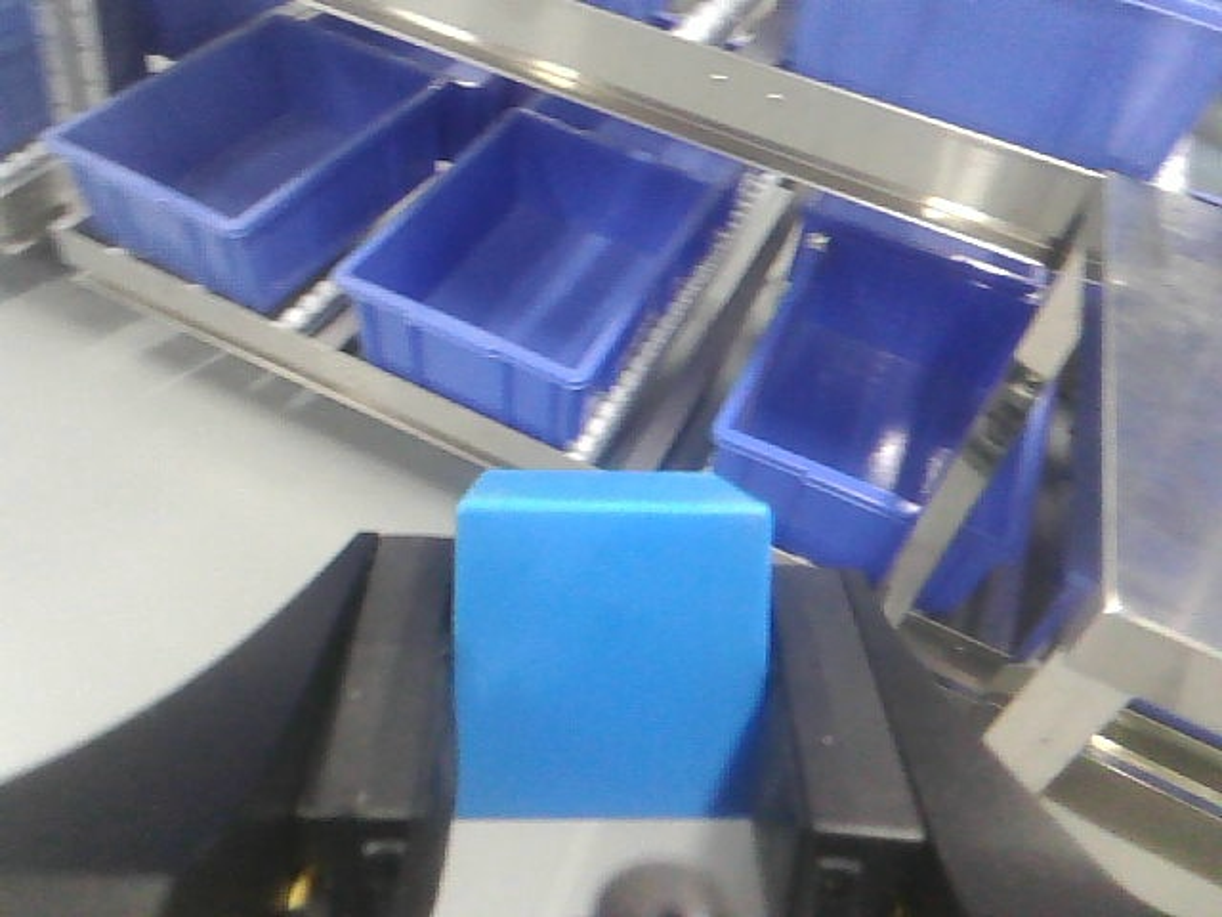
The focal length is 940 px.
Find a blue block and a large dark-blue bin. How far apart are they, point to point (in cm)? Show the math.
Blue block: at (613, 612), depth ≈ 10.4 cm
Large dark-blue bin: at (506, 295), depth ≈ 136.1 cm
Difference across the image ≈ 23.0 cm
Depth difference = 136.1 - 10.4 = 125.7 cm
Total distance = √(difference across the image² + depth difference²) = √(23.0² + 125.7²) = 127.8 cm
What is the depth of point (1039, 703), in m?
0.477
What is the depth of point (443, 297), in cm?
134.3
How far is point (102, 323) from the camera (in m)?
1.467
